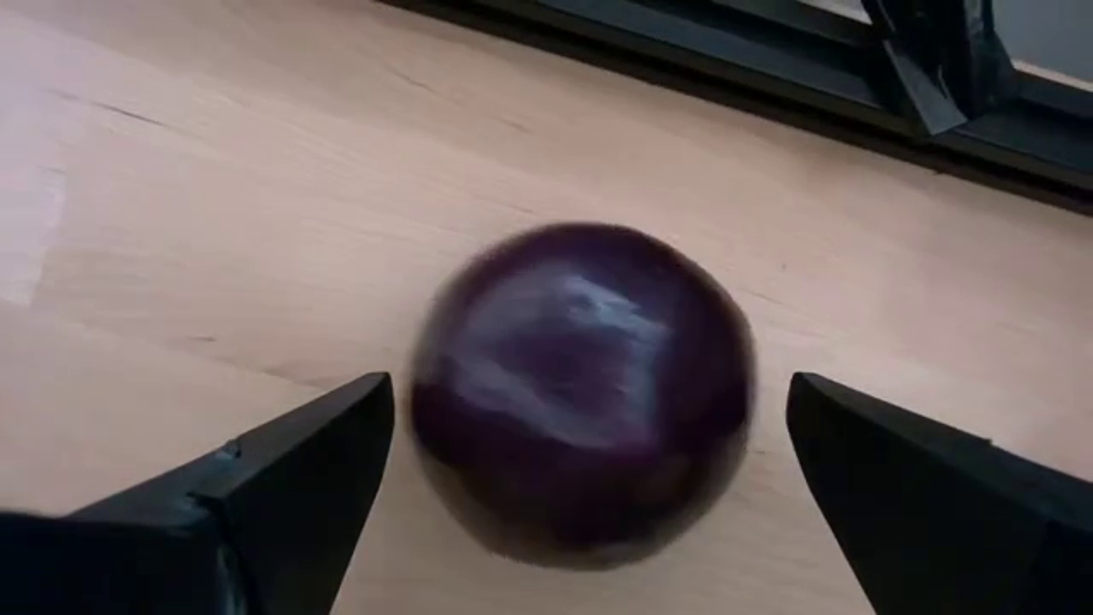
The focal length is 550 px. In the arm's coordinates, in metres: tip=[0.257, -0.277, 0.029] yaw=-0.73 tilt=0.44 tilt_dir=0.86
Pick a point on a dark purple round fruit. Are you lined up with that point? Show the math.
Dark purple round fruit: at (581, 385)
Where the gripper would land: (598, 402)
Error right in the picture ≈ -0.004 m
Error up in the picture ≈ 0.004 m
Picture right, in the arm's axes = (cos(yaw), sin(yaw)) = (cos(-0.73), sin(-0.73)) = (0.745, -0.667)
Picture up, in the arm's axes = (-sin(yaw), cos(yaw)) = (0.667, 0.745)
Move = error right × picture right + error up × picture up = -0.004 × (0.745, -0.667) + 0.004 × (0.667, 0.745) = (0.000, 0.006) m
New position = tip + move = (0.257, -0.277) + (0.000, 0.006) = (0.257, -0.271) m
Distance to move = √(0.000² + 0.006²) = 0.006 m
Lined up (within 0.02 m)? 0.006 < 0.02, so yes
